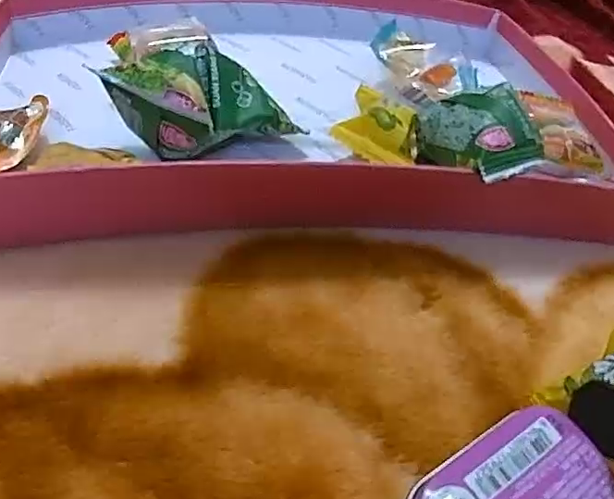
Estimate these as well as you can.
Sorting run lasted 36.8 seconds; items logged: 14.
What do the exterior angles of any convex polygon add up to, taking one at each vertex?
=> They always add up to 360 degrees.
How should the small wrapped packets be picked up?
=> Gently, without tearing or crushing them.
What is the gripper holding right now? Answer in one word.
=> Nothing
When you look at this picture and think about how far things are from the camera, which would you say is nearer, the surface at [67, 157] or the surface at [542, 102]?
=> the surface at [67, 157]
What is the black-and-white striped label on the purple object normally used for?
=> It is a barcode, which is scanned to identify a product.
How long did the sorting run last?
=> 36.8 seconds
